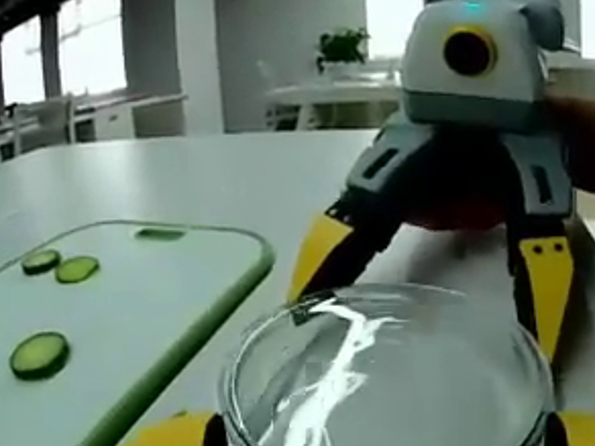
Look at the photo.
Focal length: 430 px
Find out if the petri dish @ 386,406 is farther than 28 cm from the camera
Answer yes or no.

no

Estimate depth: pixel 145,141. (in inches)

It's 33.5 in away.

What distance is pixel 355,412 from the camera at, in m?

Looks like 0.132 m.

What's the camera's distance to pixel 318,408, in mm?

134 mm from the camera.

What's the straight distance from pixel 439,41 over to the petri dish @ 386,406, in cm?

The distance is about 16.4 cm.

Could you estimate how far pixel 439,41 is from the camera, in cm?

The depth is 18.7 cm.

